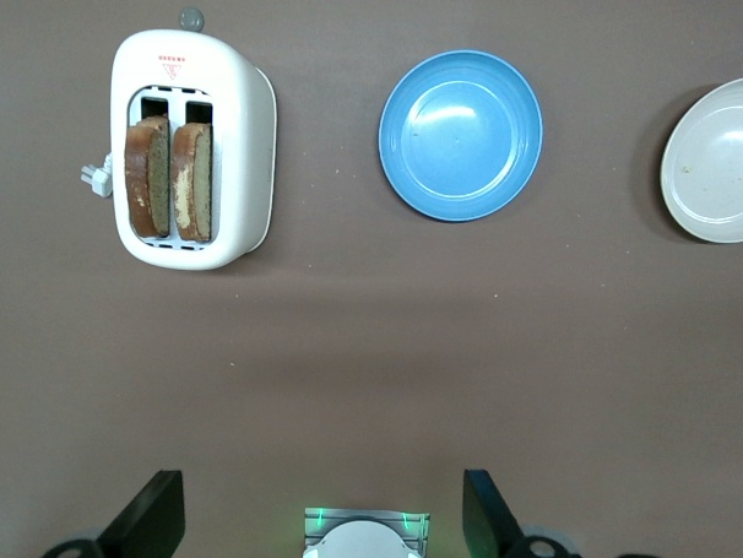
Input: How much further along its pointing direction must the tool tip go to reach the level of the slice near (147, 137)?
Options: 0.254 metres | 0.135 metres
Output: 0.254 metres
Input: Lateral offset, tool tip to the slice near (147, 137)?
Options: right 0.167 metres | left 0.167 metres
Output: left 0.167 metres
Input: What vertical offset, in the gripper frame, lies between the slice near (147, 137) and the gripper's approach axis?
Options: down 0.178 metres | up 0.178 metres
Output: up 0.178 metres
